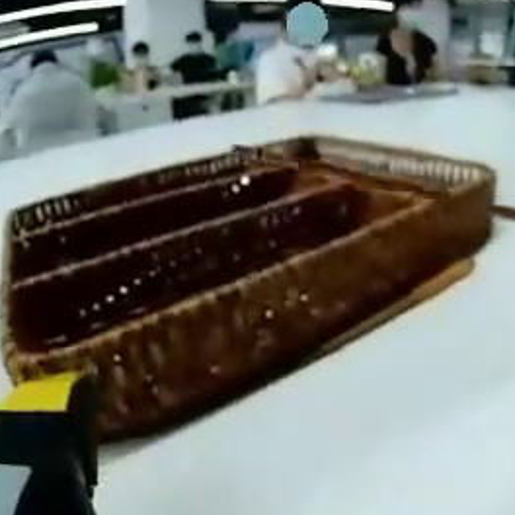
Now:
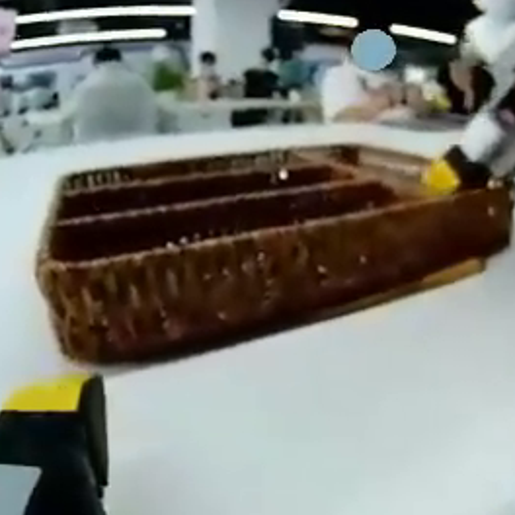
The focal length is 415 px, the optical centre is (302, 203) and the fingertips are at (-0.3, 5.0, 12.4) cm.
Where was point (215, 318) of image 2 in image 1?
[208, 374]
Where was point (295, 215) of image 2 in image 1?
[270, 240]
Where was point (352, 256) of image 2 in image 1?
[342, 285]
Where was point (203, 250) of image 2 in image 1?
[185, 313]
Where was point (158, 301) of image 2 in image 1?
[146, 374]
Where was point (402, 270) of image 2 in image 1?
[394, 285]
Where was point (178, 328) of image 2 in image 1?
[170, 393]
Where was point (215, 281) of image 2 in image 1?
[203, 339]
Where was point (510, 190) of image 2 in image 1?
[489, 181]
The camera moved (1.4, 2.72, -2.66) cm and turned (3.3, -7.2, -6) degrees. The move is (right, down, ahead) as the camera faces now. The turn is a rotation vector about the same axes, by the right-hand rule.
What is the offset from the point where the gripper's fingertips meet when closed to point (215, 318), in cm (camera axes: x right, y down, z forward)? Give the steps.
Match in image 1: (208, 374)
Lens distortion: too large to triangulate
Depth ≈ 19.4 cm
Right of the camera ≈ -4.3 cm
Down from the camera ≈ 5.6 cm
From the fingertips = (right, down, depth) - fingertips = (-4.3, 5.6, 19.4) - (-0.3, 5.0, 12.4) = (-4.0, 0.6, 7.0) cm
Between the fingers? no
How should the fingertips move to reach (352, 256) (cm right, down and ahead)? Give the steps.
Match in image 1: (342, 285)
Lens distortion: small
Without the rotation = (342, 285) rotated by (-3.3, 7.2, 6) degrees = (386, 319)
Shift in y = 319 - 256 = 63 px
Pixels from centre = 319 - 203 = 116 px
Depth = (focal length × move down - pixels from centre × move ahead) / shift = (415 × 2.72 - 116 × (-2.66)) / 63 = (1128.8 - (-308.56)) / 63 = 1437.36 / 63 = 22.8 cm
Right of the camera = (x - centre x) × depth / focal length = (352 - 302) × 22.8 / 415 = 2.7 cm
Down from the camera = (y - centre y) × depth / focal length = (256 - 203) × 22.8 / 415 = 2.9 cm
From the fingertips = (right, down, depth) - fingertips = (2.7, 2.9, 22.8) - (-0.3, 5.0, 12.4) = (3.0, -2.1, 10.4) cm
Between the fingers? no
